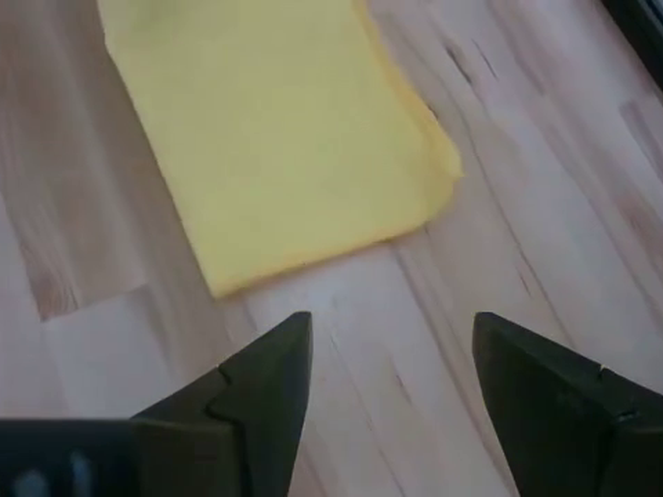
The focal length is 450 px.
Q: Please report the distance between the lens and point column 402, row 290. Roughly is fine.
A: About 225 mm from the camera.
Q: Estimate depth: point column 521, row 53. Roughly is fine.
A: 293 mm, roughly.
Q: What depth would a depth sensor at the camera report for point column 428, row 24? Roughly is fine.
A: Looks like 285 mm.
